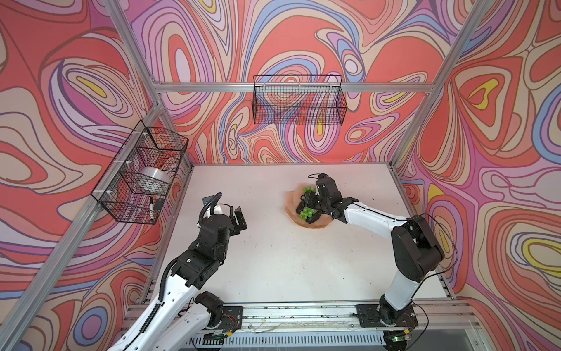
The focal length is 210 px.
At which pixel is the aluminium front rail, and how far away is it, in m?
(441, 315), 0.770 m
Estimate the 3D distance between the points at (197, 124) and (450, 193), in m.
1.17
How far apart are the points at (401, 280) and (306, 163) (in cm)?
82.1
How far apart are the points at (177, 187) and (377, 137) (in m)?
1.11
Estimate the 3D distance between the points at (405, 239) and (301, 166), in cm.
83.8
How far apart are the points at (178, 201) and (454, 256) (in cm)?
126.8
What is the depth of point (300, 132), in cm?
112.6
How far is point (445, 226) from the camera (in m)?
0.89
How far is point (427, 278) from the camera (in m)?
0.53
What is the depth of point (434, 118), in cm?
97.0
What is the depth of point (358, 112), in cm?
104.7
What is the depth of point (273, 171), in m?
1.25
